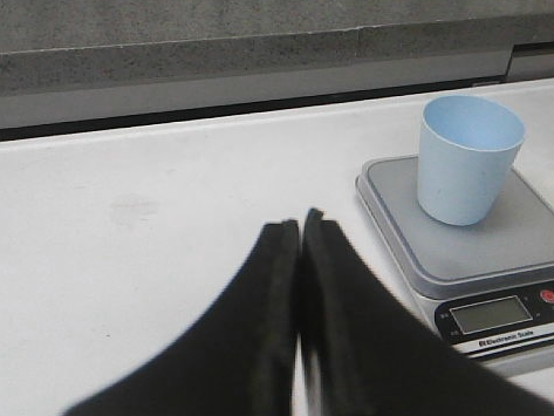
Cropping away the half of the image with the cup, which half would be kept, right or left?
left

In a top-bottom mirrored copy of this photo, which side shows the cup, right or left?
right

